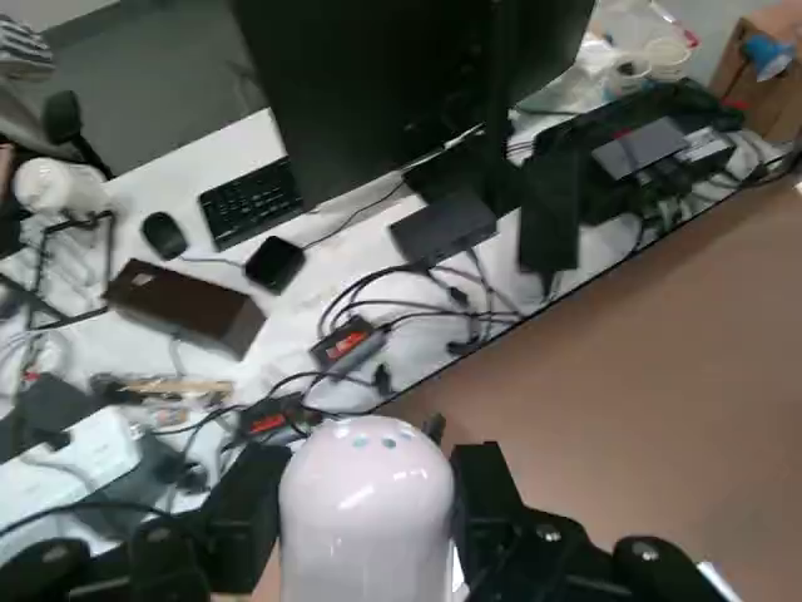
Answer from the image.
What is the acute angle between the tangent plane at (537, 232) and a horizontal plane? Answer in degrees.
27 deg.

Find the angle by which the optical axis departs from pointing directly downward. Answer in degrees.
33 deg.

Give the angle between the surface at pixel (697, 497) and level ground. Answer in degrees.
0 deg.

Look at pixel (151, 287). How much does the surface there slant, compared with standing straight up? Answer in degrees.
88 deg.

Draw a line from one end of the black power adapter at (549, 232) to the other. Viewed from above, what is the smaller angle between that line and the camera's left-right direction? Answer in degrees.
81 deg.

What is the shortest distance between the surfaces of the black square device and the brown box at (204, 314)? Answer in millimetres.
43 mm.

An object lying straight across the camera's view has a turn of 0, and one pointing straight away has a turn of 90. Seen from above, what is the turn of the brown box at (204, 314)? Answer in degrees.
22 deg.

